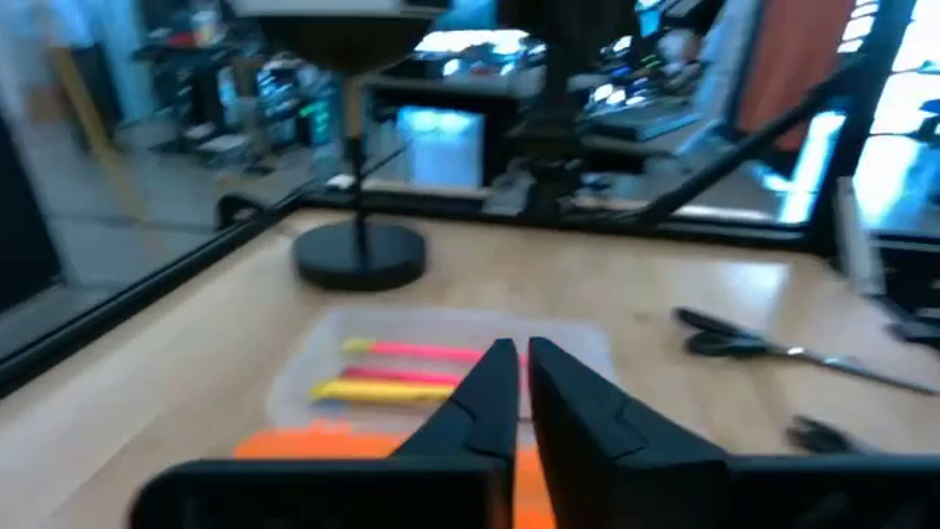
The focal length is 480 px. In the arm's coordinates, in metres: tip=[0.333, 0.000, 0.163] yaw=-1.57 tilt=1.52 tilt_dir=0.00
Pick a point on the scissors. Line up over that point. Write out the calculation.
Scissors: pixel (720, 340)
Spot straight below the gripper: below the picture
Offset right in the picture ~ 0.216 m
Offset up in the picture ~ 0.270 m
Picture right, in the arm's axes = (cos(yaw), sin(yaw)) = (cos(-1.57), sin(-1.57)) = (0.001, -1.000)
Picture up, in the arm's axes = (-sin(yaw), cos(yaw)) = (1.000, 0.001)
Move = offset right * picture right + offset up * picture up = 0.216 * (0.001, -1.000) + 0.270 * (1.000, 0.001) = (0.270, -0.216) m
Goal = tip + move = (0.333, 0.000) + (0.270, -0.216) = (0.603, -0.216) m
Length of the move = sqrt(0.270**2 + (-0.216)**2) = 0.346 m
Lined up before moving (within 0.02 m)? 0.346 >= 0.02, so no
